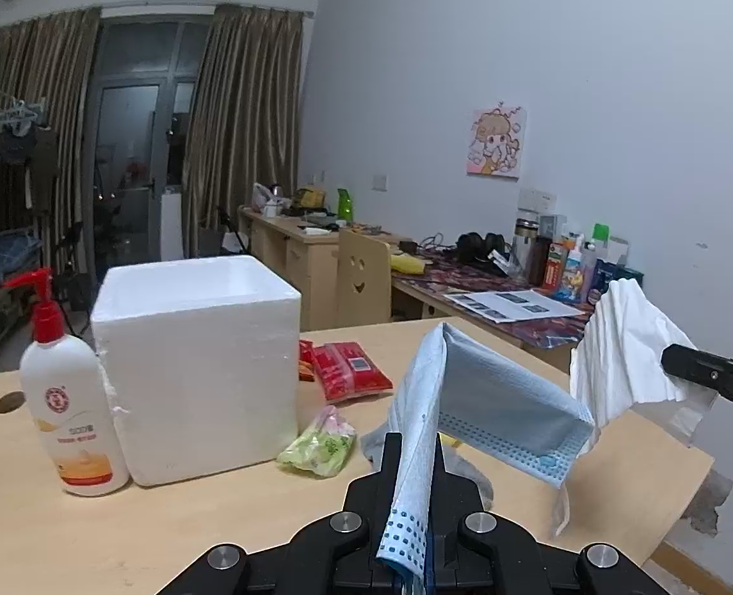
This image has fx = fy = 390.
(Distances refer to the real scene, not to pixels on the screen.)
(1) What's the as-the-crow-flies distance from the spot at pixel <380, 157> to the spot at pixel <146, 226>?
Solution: Approx. 7.9 ft.
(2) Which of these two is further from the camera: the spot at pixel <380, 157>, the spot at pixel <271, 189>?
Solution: The spot at pixel <271, 189>.
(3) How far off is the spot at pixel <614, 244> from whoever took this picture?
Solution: Approx. 3.5 ft.
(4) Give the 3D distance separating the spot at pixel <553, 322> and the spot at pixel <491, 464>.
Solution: Approx. 1.9 ft.
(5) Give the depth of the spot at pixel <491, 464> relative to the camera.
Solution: Approx. 1.2 ft.
